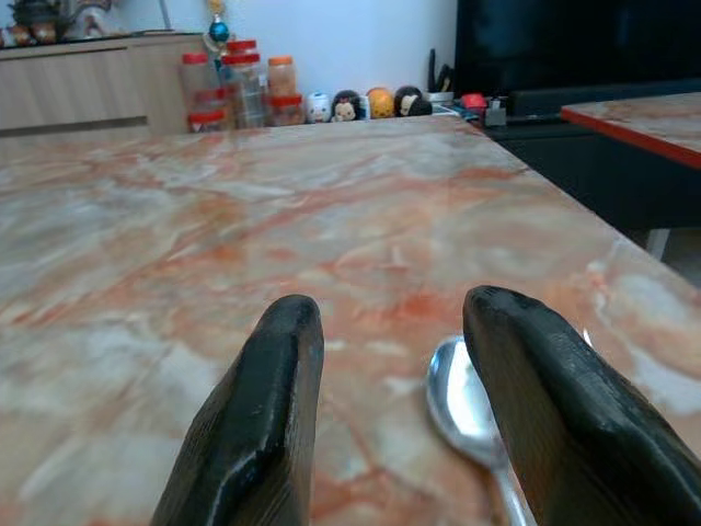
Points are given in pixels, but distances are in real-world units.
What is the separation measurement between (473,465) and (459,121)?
25.59 inches

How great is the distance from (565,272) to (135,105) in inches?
40.32

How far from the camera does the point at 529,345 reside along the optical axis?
71 mm

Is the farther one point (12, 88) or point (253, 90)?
point (253, 90)

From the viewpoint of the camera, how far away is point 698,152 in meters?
0.493

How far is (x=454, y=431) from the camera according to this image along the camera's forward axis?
0.173 meters

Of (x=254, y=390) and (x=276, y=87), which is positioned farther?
(x=276, y=87)

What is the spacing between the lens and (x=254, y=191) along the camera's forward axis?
0.479 m

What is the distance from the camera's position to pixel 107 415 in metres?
0.204

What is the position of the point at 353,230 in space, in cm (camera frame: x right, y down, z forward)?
(0.2, -2.4, 36.7)

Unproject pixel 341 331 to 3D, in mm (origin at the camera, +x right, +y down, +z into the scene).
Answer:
(-5, 40, 248)

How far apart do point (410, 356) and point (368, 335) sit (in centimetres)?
2.8

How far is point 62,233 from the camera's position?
41.3 cm

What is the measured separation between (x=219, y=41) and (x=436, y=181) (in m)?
1.237

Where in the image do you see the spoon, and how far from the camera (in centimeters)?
[464,402], 17.8 centimeters

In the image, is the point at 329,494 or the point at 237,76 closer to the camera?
the point at 329,494

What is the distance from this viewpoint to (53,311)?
0.949 ft

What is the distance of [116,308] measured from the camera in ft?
0.941
